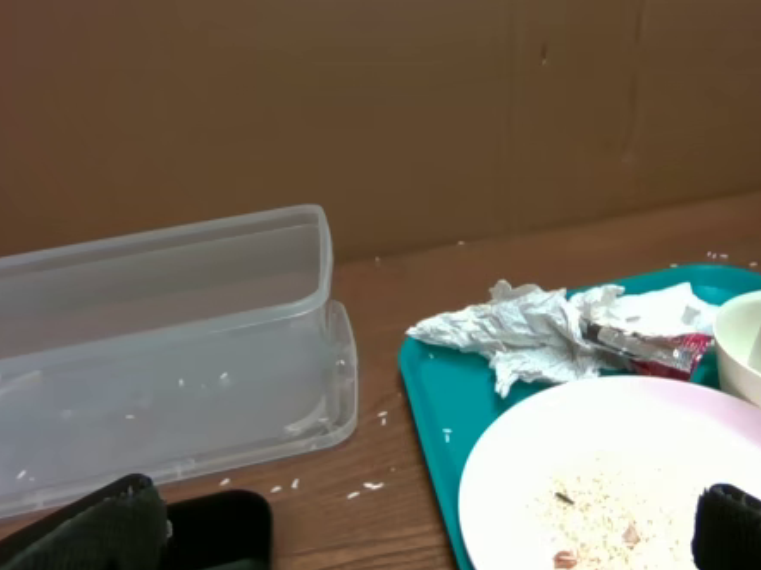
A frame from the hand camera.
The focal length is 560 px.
If the image were flipped top to bottom before planning, on which side, left or right, would the white plate at (618, 415) appear?
=> right
Which edge of the photo, right or left, is the white plate at (618, 415) nearer to?
=> right
